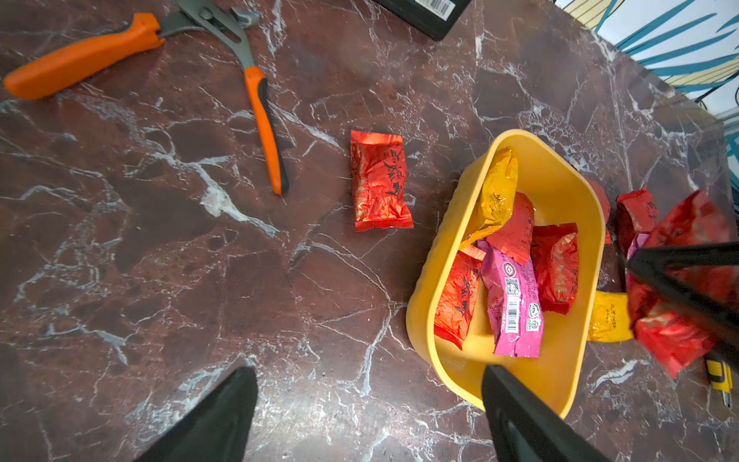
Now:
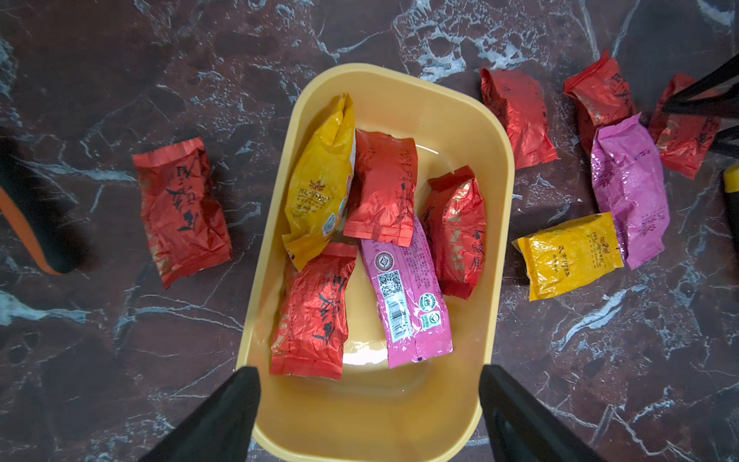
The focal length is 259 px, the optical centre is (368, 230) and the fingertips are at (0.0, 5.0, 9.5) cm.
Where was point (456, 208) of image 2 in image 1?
[561, 249]
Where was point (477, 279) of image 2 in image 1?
[572, 304]
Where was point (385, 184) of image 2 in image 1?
[516, 216]
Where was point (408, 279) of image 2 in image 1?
[524, 288]
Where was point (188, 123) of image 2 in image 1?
[382, 123]
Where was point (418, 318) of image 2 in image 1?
[525, 320]
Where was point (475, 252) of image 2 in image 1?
[573, 283]
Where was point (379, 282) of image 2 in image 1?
[506, 282]
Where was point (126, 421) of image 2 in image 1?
[278, 333]
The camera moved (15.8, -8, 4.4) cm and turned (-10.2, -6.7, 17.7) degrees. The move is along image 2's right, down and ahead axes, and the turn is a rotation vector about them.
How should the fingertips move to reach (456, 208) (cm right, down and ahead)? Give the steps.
Match in image 1: (561, 249)
Lens distortion: small
Without the rotation = (561, 249) rotated by (10.2, 6.7, -17.7) degrees = (607, 130)
Parallax in x = 607 - 456 = 151 px
Pixels from centre = 607 - 368 = 239 px
Depth = (focal length * move right - pixels from centre * move ahead) / parallax = (259 * 15.8 - 239 * 4.4) / 151 = (4092.2 - 1051.6) / 151 = 3040.6 / 151 = 20.1 cm
Right of the camera = (x - centre x) * depth / focal length = (456 - 368) * 20.1 / 259 = 6.8 cm
Down from the camera = (y - centre y) * depth / focal length = (208 - 230) * 20.1 / 259 = -1.7 cm
From the fingertips = (right, down, depth) - fingertips = (6.8, -1.7, 20.1) - (0.0, 5.0, 9.5) = (6.8, -6.7, 10.6) cm
Would closing now pinch that exact spot? no
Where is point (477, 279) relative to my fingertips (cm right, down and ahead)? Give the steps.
Match in image 1: (572, 304)
Lens distortion: small
Without the rotation = (572, 304) rotated by (10.2, 6.7, -17.7) degrees = (630, 186)
Parallax in x = 630 - 477 = 153 px
Pixels from centre = 630 - 368 = 262 px
Depth = (focal length * move right - pixels from centre * move ahead) / parallax = (259 * 15.8 - 262 * 4.4) / 153 = (4092.2 - 1152.8) / 153 = 2939.4 / 153 = 19.2 cm
Right of the camera ~ 8.1 cm
Down from the camera ~ 3.4 cm
From the fingertips = (right, down, depth) - fingertips = (8.1, 3.4, 19.2) - (0.0, 5.0, 9.5) = (8.1, -1.6, 9.7) cm
Would closing now pinch that exact spot? no
